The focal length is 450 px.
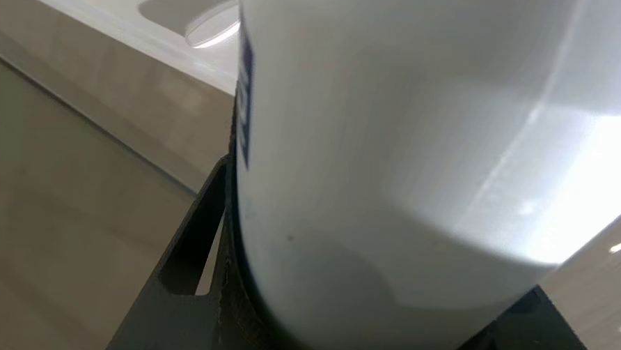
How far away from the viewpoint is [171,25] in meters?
0.24

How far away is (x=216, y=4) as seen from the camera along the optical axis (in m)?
0.23

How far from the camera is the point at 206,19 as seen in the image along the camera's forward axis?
0.763 ft

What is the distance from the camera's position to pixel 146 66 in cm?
26.2

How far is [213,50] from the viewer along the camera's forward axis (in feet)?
0.79

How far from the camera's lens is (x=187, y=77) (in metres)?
0.26
